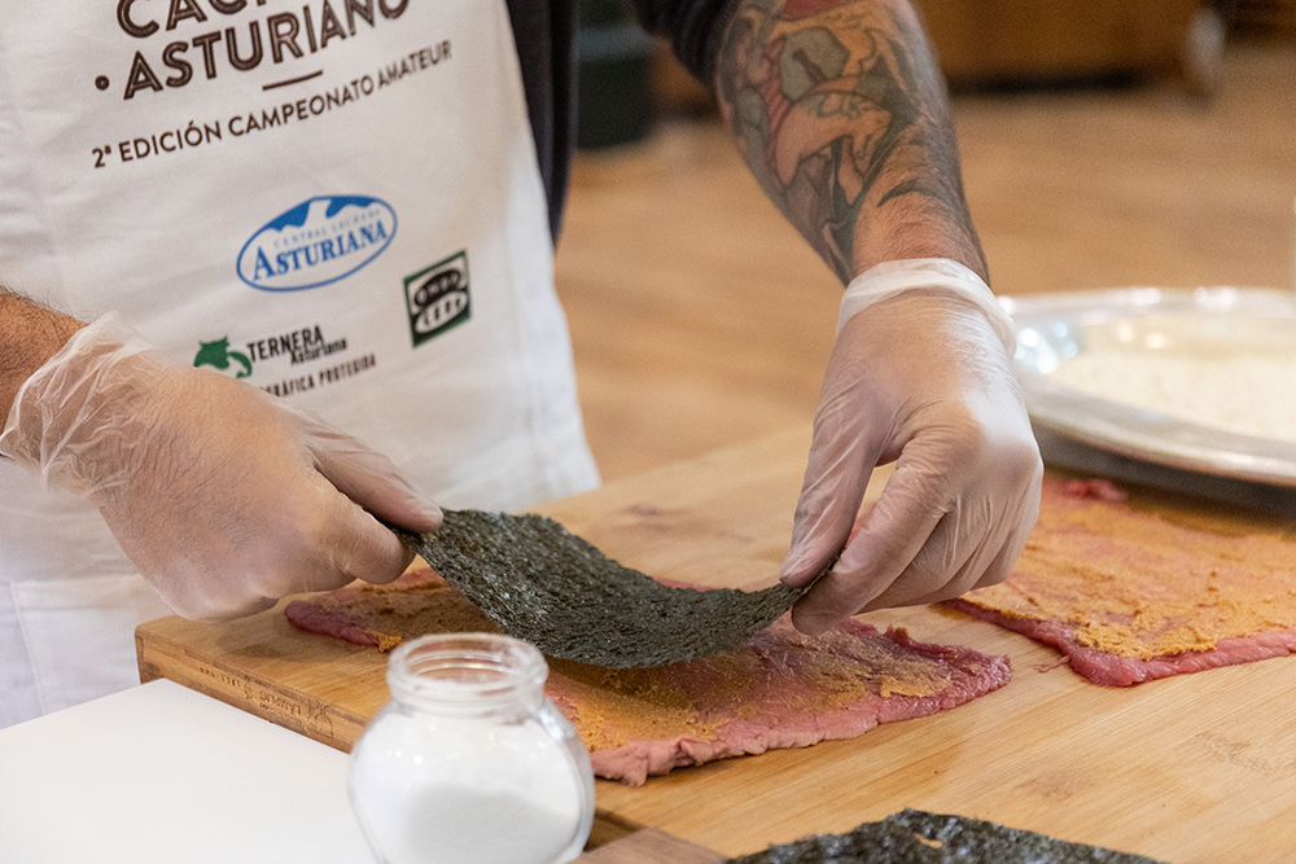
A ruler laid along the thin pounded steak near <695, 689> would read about 0.316 m.
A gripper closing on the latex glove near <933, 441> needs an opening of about 0.106 m.
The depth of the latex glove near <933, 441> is 0.954 m.
